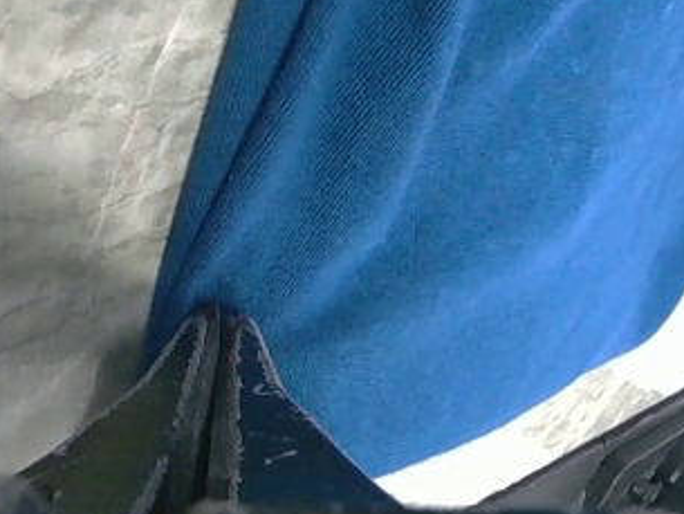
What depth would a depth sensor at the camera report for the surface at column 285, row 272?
5.9 in.
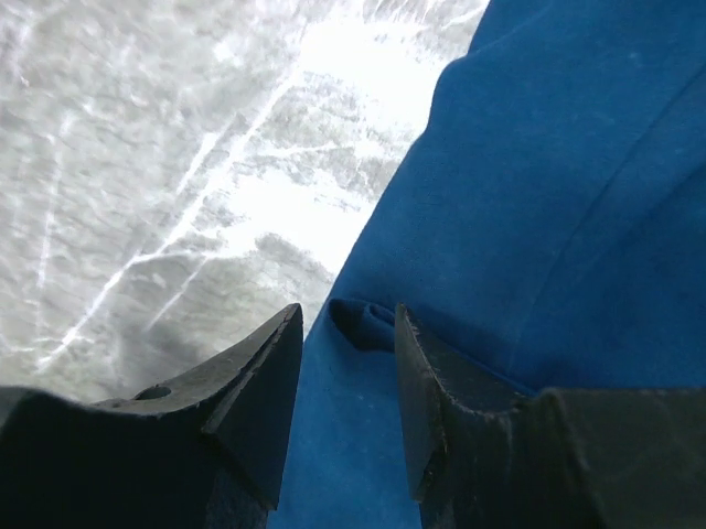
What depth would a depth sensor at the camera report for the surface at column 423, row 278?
6.1 in.
